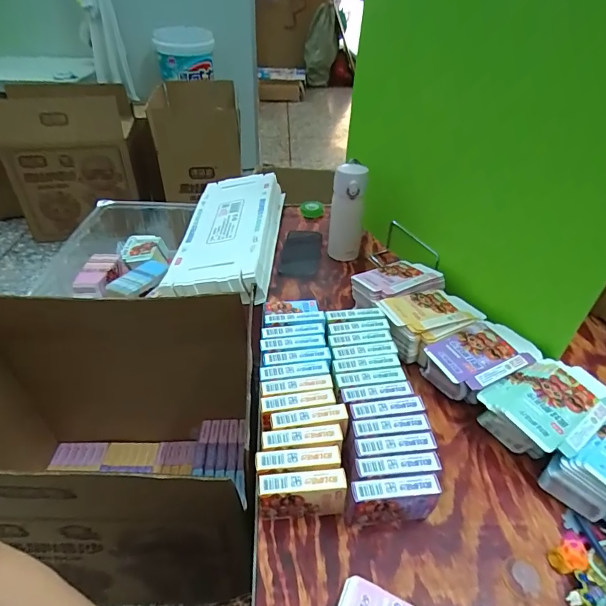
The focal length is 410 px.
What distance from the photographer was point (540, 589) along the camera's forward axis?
41.8cm

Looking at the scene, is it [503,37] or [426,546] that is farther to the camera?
[503,37]

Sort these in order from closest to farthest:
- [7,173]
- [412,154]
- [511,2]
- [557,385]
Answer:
[557,385] → [511,2] → [412,154] → [7,173]

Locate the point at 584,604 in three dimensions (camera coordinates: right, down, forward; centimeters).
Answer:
(27.7, 29.7, 40.3)

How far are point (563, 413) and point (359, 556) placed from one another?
0.973 ft

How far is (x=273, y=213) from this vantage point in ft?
3.002

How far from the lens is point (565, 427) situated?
48.6cm

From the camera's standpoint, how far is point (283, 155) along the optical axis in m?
2.512

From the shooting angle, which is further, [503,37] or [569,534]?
[503,37]

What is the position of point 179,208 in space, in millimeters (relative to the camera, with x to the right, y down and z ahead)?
(-327, -252, 1087)

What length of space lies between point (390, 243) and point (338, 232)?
0.397 feet

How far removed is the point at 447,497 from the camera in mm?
485

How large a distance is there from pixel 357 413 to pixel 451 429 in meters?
0.154

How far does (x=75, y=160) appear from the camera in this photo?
5.863 feet

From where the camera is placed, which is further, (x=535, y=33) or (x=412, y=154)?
(x=412, y=154)

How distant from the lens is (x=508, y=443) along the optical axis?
53.4cm

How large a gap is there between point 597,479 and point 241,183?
0.888m

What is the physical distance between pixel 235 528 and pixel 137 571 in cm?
23.7

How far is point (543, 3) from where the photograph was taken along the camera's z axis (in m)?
0.759

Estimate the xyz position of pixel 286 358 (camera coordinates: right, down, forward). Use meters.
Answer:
(-0.022, 0.075, 0.561)

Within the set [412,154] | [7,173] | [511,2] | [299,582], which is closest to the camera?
[299,582]

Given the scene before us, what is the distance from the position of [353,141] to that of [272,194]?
0.218 meters

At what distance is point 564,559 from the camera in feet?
1.415
